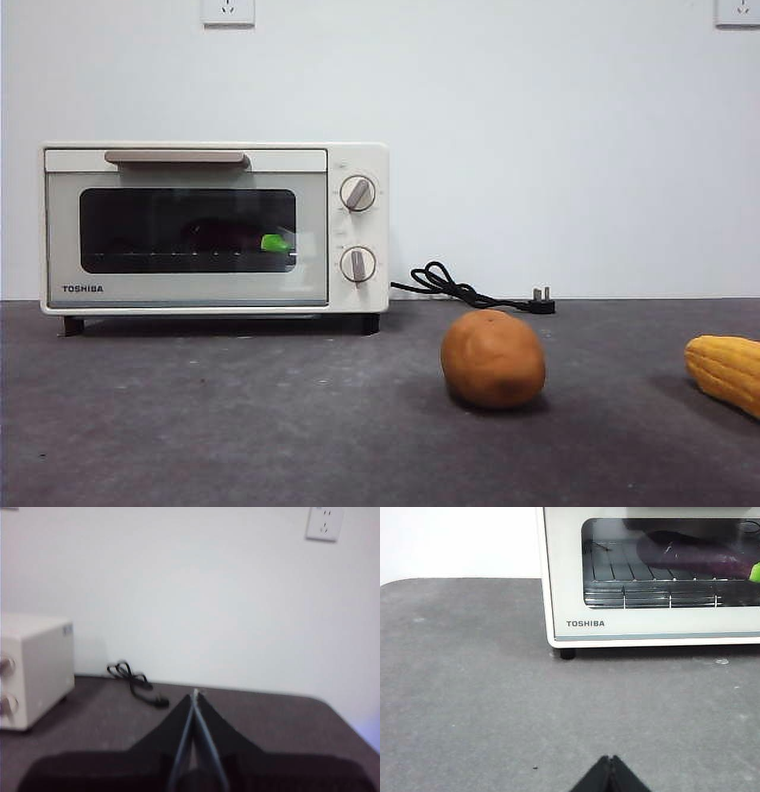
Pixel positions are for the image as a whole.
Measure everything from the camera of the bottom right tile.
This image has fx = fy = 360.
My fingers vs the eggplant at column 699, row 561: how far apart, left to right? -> right 92 millimetres
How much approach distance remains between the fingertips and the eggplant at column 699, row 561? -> 294 millimetres
